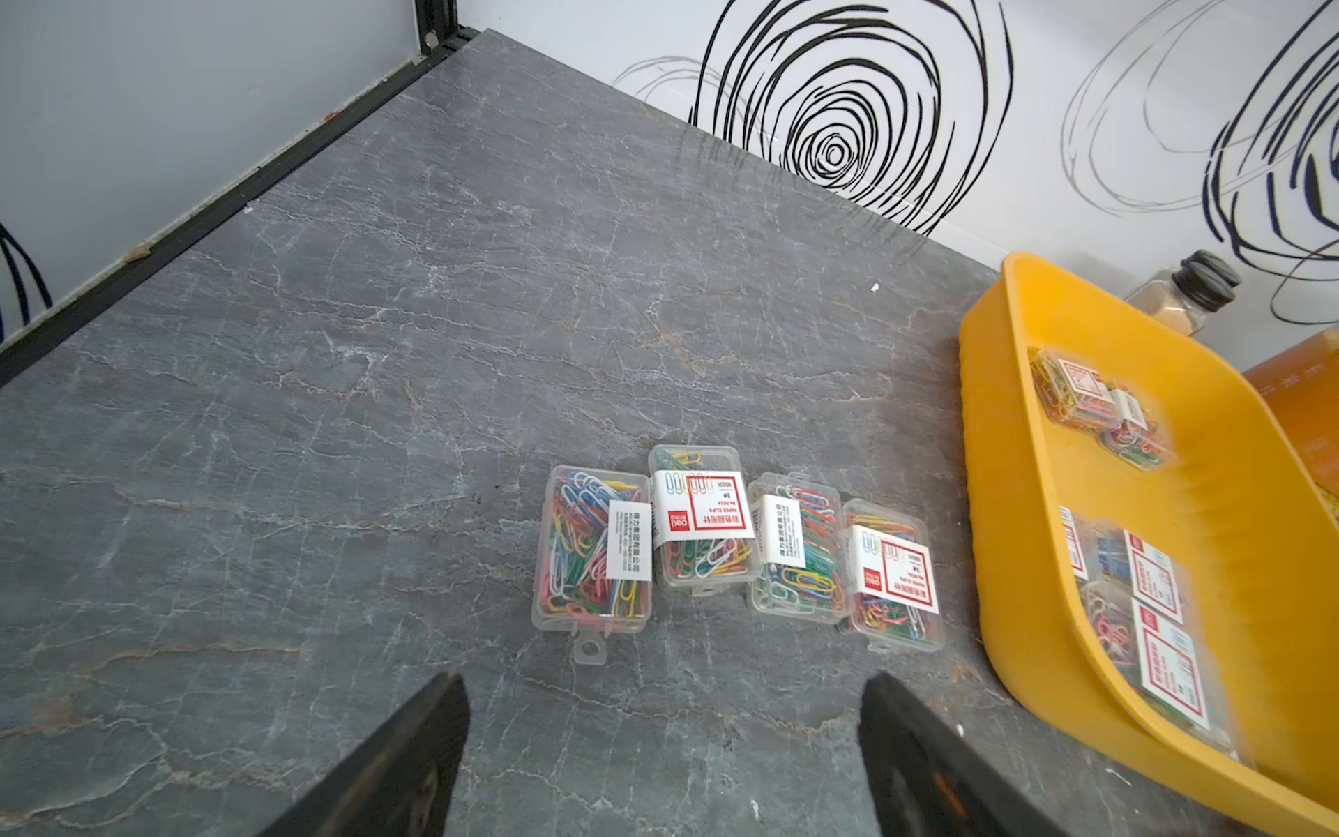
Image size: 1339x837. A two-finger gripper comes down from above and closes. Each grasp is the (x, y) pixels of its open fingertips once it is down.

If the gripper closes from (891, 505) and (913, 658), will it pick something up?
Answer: No

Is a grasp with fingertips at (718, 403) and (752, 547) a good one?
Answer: No

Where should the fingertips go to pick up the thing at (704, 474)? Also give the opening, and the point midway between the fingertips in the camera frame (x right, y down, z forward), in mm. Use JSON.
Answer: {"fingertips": [[747, 470], [750, 631]], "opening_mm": 85, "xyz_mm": [45, 62, 257]}

